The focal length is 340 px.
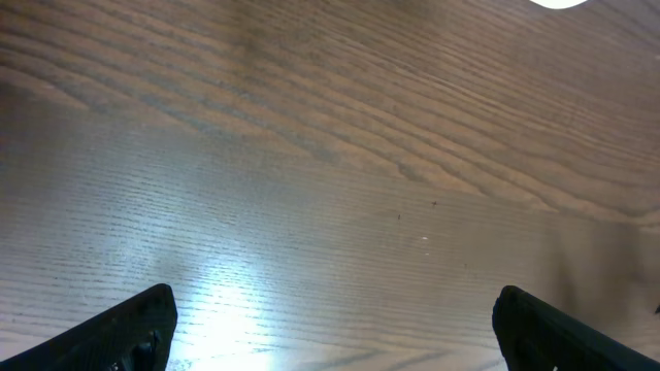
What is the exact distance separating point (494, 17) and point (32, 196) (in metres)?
0.392

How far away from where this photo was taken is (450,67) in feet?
0.966

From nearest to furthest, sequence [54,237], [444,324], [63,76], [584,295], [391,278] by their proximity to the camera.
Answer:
[63,76], [54,237], [391,278], [444,324], [584,295]

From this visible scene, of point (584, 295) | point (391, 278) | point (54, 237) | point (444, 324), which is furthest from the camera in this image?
point (584, 295)

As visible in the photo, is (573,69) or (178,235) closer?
(178,235)

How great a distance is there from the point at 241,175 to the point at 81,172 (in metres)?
0.111

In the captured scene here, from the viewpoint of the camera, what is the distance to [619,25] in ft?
1.096

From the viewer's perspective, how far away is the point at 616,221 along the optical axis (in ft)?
1.302

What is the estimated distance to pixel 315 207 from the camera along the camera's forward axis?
0.290 m

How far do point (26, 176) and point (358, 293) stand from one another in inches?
10.85

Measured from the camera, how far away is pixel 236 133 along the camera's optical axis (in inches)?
10.18

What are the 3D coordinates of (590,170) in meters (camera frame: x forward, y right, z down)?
(0.367, 0.285, -0.018)

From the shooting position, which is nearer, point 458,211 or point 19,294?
point 19,294

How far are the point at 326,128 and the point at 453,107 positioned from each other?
12.1cm

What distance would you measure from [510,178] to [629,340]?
1.109 ft

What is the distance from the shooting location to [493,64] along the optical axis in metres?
0.306

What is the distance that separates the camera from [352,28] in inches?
10.40

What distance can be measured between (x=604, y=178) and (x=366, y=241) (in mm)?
292

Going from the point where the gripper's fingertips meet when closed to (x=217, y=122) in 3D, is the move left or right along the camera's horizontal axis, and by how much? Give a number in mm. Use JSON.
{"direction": "left", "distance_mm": 87}

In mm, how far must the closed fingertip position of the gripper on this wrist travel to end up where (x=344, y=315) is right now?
246

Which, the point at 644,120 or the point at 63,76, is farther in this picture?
the point at 644,120

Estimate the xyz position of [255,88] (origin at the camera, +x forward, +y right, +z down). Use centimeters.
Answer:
(25.5, -5.9, -7.5)

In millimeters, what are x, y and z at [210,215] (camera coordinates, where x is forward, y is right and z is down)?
(267, -97, 23)

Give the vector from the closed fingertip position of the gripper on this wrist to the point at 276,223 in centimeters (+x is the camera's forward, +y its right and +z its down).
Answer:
(18.9, -4.6, -0.3)

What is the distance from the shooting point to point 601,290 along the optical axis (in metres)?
0.418

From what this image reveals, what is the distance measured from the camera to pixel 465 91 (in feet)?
0.997

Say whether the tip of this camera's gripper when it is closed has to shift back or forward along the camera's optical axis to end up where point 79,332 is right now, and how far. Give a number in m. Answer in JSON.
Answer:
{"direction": "back", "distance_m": 0.028}
